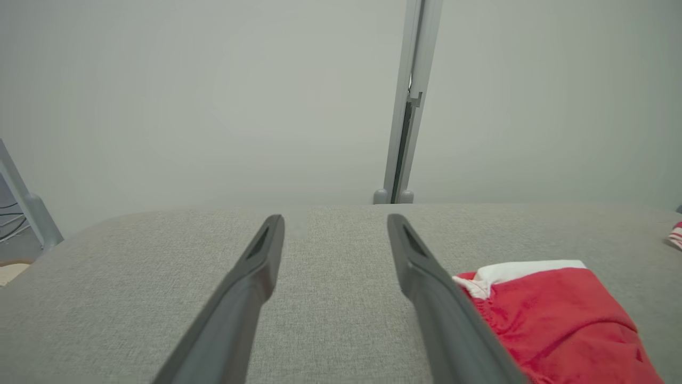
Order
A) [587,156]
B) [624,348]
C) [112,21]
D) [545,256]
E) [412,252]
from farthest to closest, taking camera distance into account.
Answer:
1. [587,156]
2. [112,21]
3. [545,256]
4. [624,348]
5. [412,252]

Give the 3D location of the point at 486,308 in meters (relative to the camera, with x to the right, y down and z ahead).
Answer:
(0.109, 0.081, 0.196)

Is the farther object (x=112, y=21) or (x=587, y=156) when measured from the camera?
(x=587, y=156)

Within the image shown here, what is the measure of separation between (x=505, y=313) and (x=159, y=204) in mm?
846

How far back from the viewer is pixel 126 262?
289mm

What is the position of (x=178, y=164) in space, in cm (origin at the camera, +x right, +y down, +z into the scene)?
(-43.1, -10.0, 68.4)

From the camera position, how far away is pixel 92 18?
51.3cm

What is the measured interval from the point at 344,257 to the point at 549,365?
19.3 centimetres

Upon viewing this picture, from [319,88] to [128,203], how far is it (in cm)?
62.7

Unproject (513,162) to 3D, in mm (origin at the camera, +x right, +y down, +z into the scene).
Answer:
(494, -113, 746)

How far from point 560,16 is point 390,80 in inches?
15.95

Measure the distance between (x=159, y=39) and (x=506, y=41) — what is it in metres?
0.78

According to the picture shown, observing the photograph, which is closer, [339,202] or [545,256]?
[545,256]

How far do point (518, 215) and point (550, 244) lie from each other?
8.6 centimetres

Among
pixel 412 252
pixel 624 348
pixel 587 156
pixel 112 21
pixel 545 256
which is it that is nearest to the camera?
pixel 412 252

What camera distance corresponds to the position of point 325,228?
1.181 ft

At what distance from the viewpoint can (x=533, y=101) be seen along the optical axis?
2.170 ft

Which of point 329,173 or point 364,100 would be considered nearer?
point 364,100

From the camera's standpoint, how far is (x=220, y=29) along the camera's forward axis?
0.55 m

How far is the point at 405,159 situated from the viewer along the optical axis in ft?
2.39

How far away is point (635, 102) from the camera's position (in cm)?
67.3

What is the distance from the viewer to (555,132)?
27.83 inches

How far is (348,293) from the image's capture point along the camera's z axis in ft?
0.82
